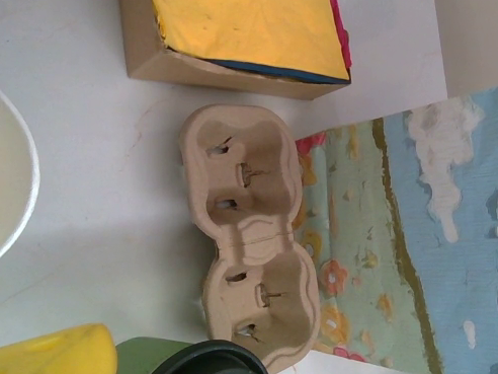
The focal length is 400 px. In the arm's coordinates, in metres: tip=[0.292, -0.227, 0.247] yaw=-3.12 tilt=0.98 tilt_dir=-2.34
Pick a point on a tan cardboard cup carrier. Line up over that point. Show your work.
Tan cardboard cup carrier: at (239, 149)
Going straight down, the gripper lands at: (51, 297)
Gap right in the picture ≈ 0.134 m
Gap up in the picture ≈ 0.121 m
Picture right, in the arm's axes = (cos(yaw), sin(yaw)) = (cos(-3.12), sin(-3.12)) = (-1.000, -0.022)
Picture up, in the arm's axes = (-sin(yaw), cos(yaw)) = (0.022, -1.000)
Move = gap right · picture right + gap up · picture up = 0.134 · (-1.000, -0.022) + 0.121 · (0.022, -1.000) = (-0.131, -0.124) m
Target = tip + move = (0.292, -0.227) + (-0.131, -0.124) = (0.161, -0.351) m
Distance to move = √((-0.131)² + (-0.124)²) = 0.180 m
Lined up to begin with (within 0.02 m)? 0.180 ≥ 0.02, so no
